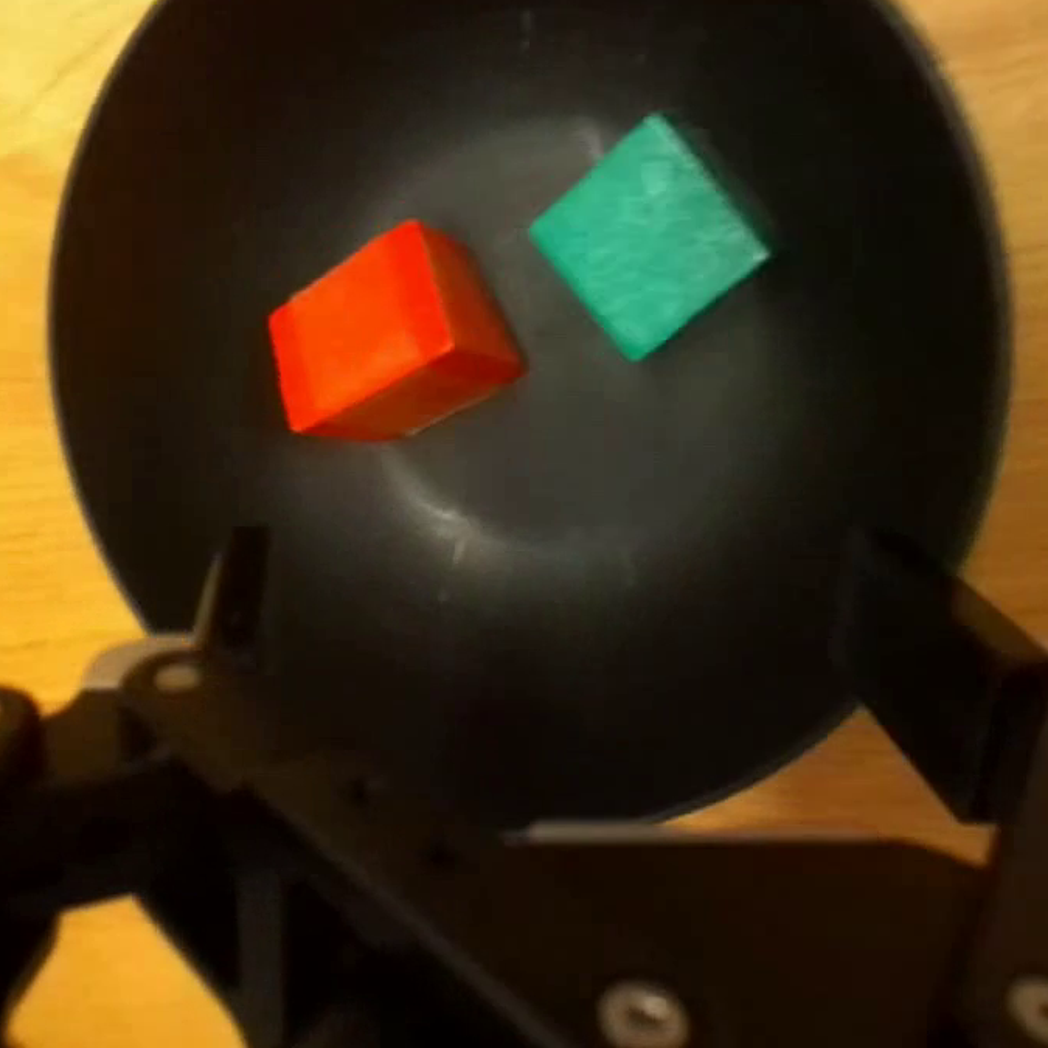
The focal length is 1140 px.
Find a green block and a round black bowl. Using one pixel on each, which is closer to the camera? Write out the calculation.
Green block: at (652, 236), depth ≈ 22.1 cm
Round black bowl: at (590, 465), depth ≈ 25.4 cm
Depths: 22.1 < 25.4
Answer: green block
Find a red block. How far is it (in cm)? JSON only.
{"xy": [388, 337], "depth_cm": 22.8}
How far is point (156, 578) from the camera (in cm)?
24.6
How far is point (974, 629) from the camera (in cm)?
13.2
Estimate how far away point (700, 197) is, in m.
0.21
